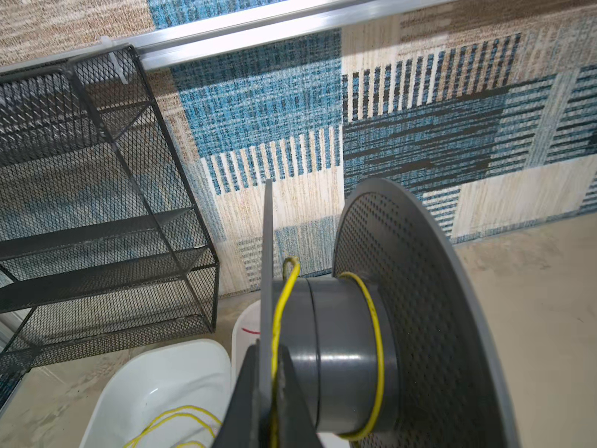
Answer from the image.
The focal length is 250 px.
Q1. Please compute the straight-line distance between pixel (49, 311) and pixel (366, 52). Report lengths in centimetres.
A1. 62.3

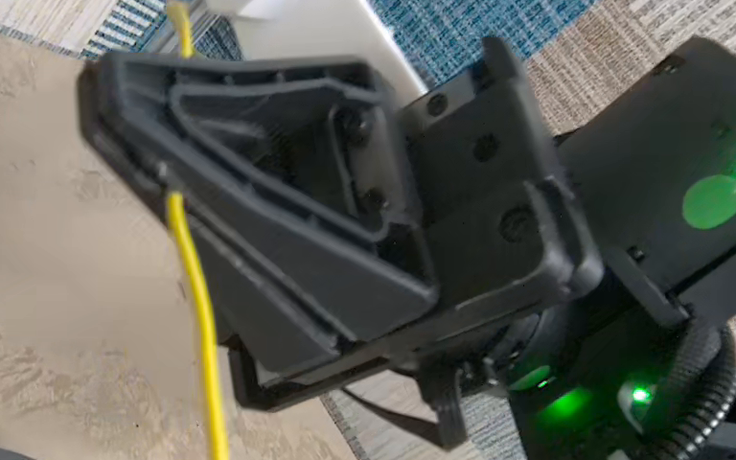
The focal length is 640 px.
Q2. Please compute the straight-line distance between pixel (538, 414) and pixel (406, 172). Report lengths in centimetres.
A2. 12.0

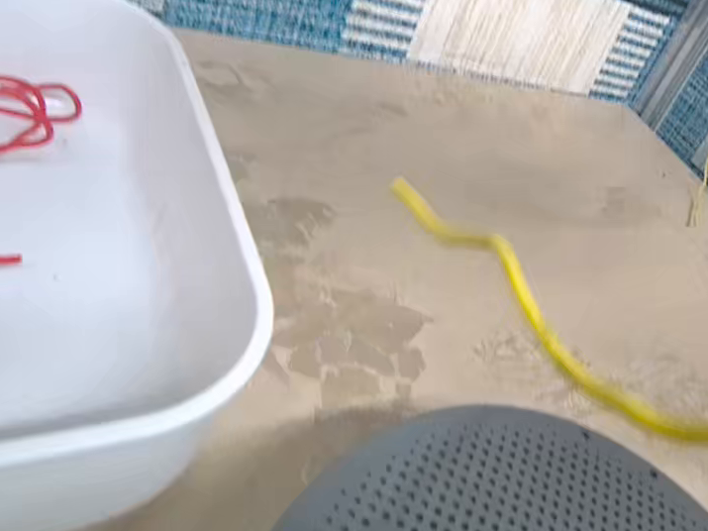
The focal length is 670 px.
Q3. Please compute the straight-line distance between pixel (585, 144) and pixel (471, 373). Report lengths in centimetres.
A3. 35.7

